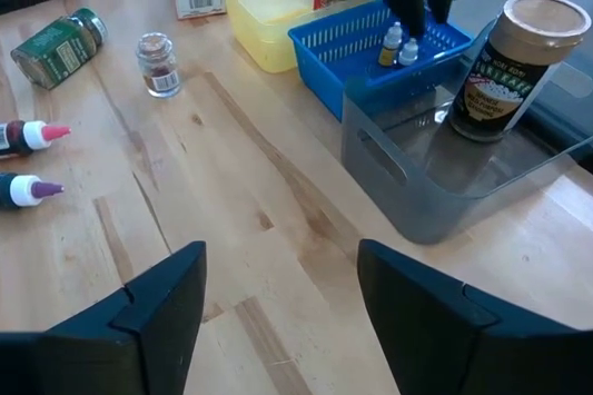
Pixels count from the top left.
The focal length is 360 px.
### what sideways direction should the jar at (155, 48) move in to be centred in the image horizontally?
right

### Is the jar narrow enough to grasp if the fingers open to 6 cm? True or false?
true

